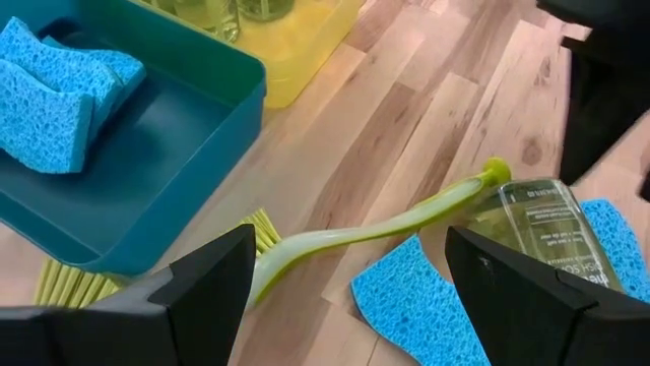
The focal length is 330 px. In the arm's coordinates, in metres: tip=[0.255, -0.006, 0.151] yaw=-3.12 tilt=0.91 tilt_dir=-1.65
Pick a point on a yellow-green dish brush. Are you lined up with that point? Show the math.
Yellow-green dish brush: at (355, 236)
Where the gripper would land if lowered vertically: (314, 322)
Gap right in the image ≈ 0.027 m
Gap up in the image ≈ 0.057 m
Image right, in the arm's axes = (cos(yaw), sin(yaw)) = (cos(-3.12), sin(-3.12)) = (-1.000, -0.022)
Image up, in the arm's axes = (-sin(yaw), cos(yaw)) = (0.022, -1.000)
Move = gap right × image right + gap up × image up = 0.027 × (-1.000, -0.022) + 0.057 × (0.022, -1.000) = (-0.026, -0.058) m
New position = tip + move = (0.255, -0.006) + (-0.026, -0.058) = (0.229, -0.064) m
Distance to move = √((-0.026)² + (-0.058)²) = 0.064 m
Lined up (within 0.02 m)? 0.064 ≥ 0.02, so no
